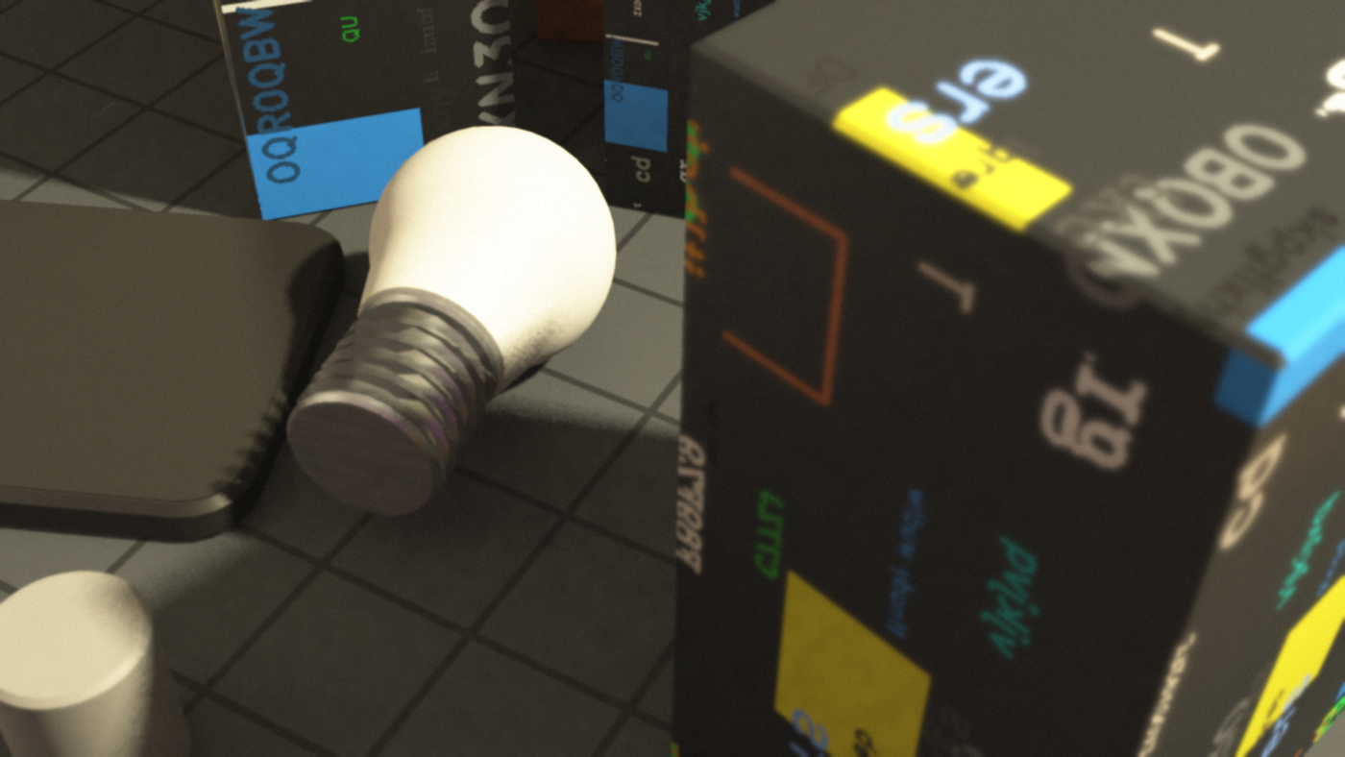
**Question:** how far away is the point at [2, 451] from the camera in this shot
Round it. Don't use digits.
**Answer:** Twenty-six centimetres.

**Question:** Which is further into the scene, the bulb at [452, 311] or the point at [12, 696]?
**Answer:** The bulb at [452, 311].

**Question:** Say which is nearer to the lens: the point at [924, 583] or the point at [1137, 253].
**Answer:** The point at [1137, 253].

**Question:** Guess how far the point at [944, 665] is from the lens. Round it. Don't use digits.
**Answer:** Seventeen centimetres.

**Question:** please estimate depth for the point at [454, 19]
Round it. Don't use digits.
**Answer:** Thirty-one centimetres.

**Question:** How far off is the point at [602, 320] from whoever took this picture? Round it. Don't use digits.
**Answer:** Thirty centimetres.

